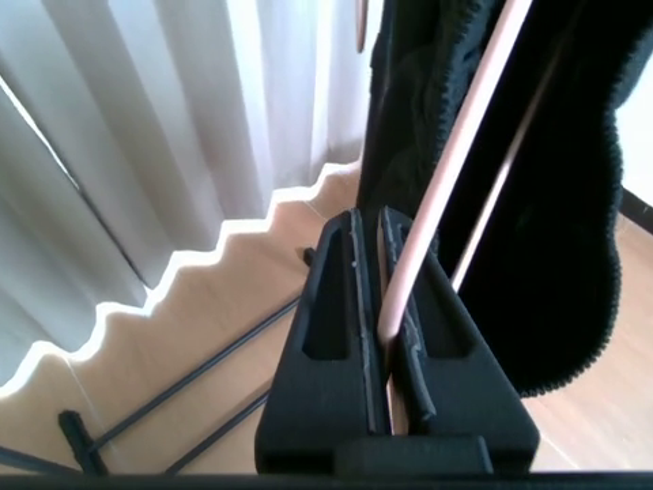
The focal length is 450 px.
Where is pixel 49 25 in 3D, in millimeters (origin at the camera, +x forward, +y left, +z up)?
(693, 432, 343)

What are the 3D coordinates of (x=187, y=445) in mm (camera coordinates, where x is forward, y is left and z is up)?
(1071, 337, -485)

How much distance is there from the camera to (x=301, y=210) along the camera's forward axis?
147.3cm

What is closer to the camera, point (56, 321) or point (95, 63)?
point (95, 63)

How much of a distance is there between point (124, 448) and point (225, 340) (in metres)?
0.343

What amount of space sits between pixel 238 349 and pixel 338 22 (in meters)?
0.880

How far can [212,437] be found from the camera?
3.527 feet

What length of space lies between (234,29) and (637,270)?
137.3cm

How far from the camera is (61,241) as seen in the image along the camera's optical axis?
95.8 centimetres

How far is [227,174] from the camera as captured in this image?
3.971ft

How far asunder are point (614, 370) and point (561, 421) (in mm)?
231

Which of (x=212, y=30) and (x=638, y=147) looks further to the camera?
(x=638, y=147)

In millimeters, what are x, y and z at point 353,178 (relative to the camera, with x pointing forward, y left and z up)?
(1539, -92, 231)

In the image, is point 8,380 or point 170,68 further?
point 8,380

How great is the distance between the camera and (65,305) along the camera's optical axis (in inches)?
42.19

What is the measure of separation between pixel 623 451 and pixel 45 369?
1.490 metres

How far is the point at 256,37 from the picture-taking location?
95.6 cm

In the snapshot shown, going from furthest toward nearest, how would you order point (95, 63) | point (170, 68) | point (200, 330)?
1. point (200, 330)
2. point (170, 68)
3. point (95, 63)

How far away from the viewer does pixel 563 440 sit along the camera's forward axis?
109.3 cm

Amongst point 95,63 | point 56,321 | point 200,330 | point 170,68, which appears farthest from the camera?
point 200,330

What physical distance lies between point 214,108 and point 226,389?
2.291ft

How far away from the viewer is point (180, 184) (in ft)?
3.506

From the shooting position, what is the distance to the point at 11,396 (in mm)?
1118
